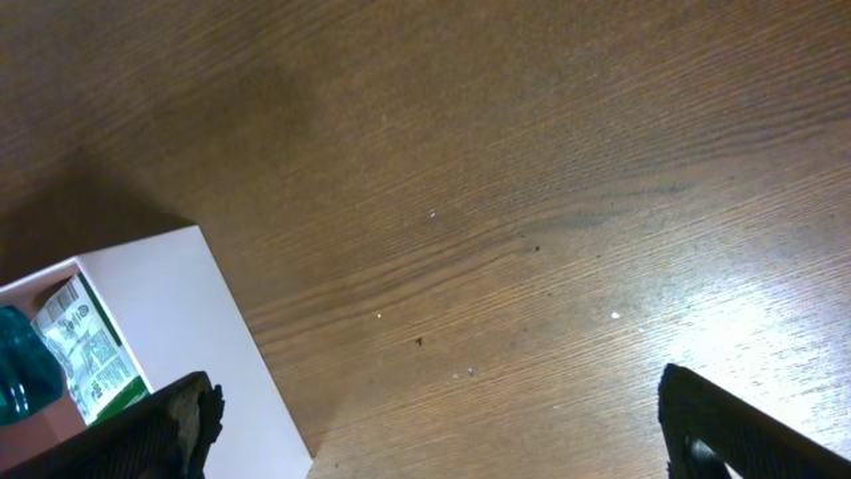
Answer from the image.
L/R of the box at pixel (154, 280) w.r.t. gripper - Left
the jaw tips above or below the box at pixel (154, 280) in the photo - Below
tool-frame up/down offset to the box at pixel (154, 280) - Down by 4.6 cm
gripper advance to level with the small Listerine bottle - 15.7 cm
